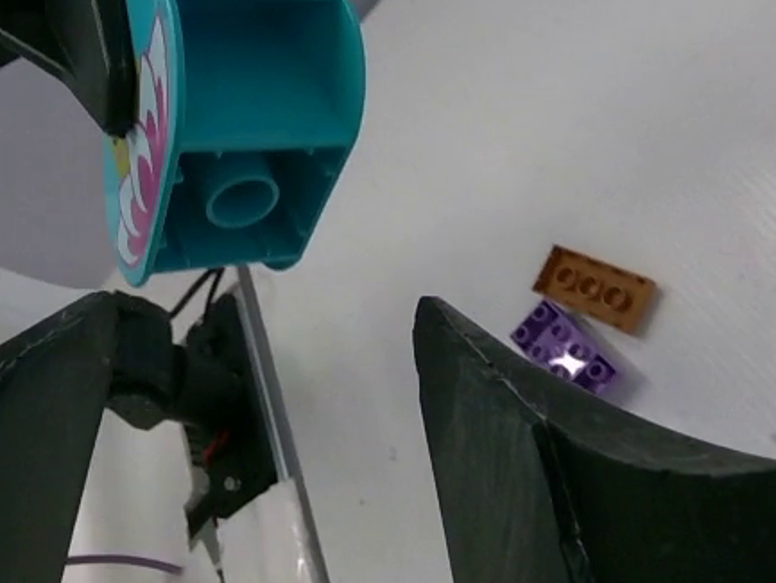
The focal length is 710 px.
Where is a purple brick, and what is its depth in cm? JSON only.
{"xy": [547, 336], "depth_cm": 39.0}
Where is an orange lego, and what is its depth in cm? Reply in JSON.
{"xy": [594, 287], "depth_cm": 39.2}
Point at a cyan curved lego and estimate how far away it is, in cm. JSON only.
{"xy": [224, 171], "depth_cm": 11.7}
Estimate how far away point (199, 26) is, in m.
0.112
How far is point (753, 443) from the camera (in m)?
0.312
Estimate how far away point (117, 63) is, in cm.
11.8
